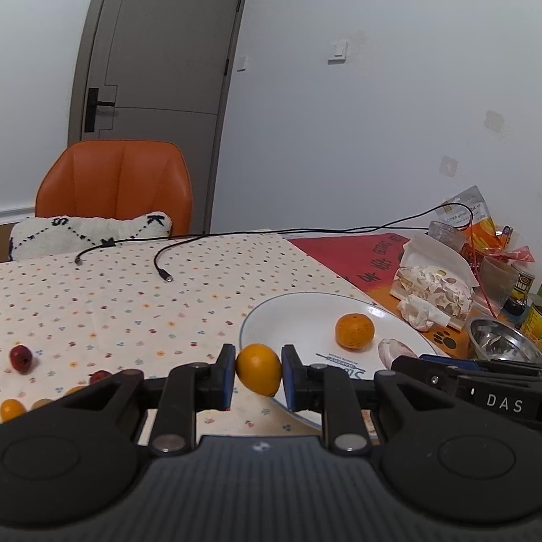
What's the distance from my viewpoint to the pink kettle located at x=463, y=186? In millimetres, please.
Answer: Not in view
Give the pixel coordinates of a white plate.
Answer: x=288, y=321
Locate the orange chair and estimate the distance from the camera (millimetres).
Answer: x=112, y=188, 821 mm
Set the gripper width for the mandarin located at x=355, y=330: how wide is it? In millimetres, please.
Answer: About 45 mm
